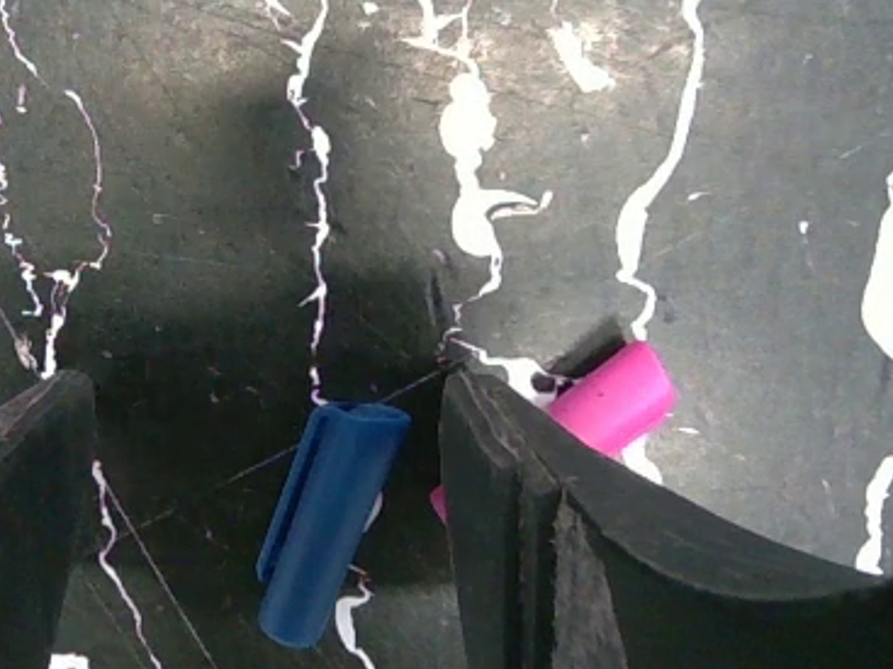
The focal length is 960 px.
If the arm must stay on the far side of the blue cap seen at <351, 441> from the pink marker seen at <626, 395>, which side of the blue cap seen at <351, 441> should it be on, left or right? Answer: left
When the pink marker seen at <626, 395> is spotted after the blue cap seen at <351, 441> during a straight side-to-side glance across the photo, toward which side, left or right, is the glance moving? Answer: right
